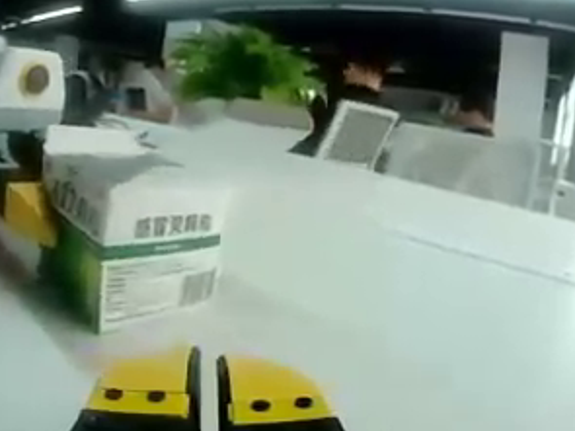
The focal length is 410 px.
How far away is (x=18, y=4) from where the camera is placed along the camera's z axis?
12.362ft

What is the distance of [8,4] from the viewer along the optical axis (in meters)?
3.712

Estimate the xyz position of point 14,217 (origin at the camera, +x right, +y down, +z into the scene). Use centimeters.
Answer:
(-15.2, 0.6, 19.6)

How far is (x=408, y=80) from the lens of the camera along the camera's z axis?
446.8 cm

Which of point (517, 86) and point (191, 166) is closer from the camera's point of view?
point (191, 166)

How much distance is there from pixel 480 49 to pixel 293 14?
2326 millimetres

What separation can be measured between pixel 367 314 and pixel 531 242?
0.432 metres

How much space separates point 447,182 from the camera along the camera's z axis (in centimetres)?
111.7

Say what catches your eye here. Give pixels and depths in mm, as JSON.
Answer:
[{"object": "box", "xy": [131, 244], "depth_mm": 181}, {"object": "green plant", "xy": [244, 63], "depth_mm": 850}, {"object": "bench", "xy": [515, 357], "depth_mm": 220}]

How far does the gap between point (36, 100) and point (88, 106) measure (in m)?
0.338

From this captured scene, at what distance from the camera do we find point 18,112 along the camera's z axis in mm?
248

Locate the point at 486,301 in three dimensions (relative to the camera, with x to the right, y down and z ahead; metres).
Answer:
(0.165, 0.075, 0.309)

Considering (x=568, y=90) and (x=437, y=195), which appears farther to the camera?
(x=568, y=90)

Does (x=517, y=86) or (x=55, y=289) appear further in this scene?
(x=517, y=86)

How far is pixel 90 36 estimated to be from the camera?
426.1cm

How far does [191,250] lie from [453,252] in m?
0.336

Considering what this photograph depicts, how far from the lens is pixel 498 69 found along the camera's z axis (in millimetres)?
4154

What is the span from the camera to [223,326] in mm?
217
